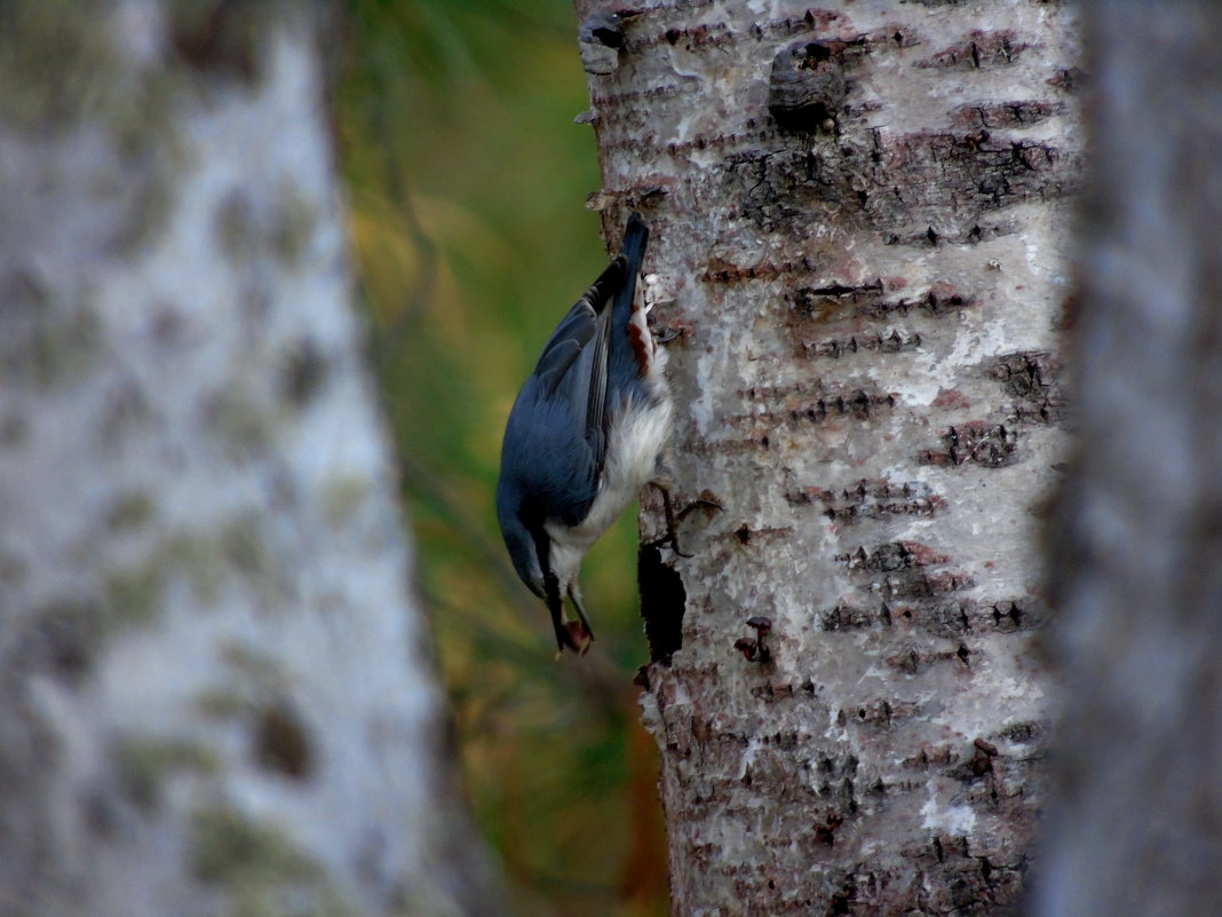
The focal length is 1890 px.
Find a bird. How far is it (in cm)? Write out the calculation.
Position in the image: (585, 435)
Edges: (558, 651), (640, 215)
Apparent size = √((640 - 558)² + (651 - 215)²) = 444 px
True size ≈ 12.5 cm
Distance from the camera = focal length × true size / apparent size = 1890 × 12.5 / 444 = 53.2 cm
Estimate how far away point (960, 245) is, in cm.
38.2
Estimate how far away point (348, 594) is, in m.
0.333
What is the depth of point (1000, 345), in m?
0.380
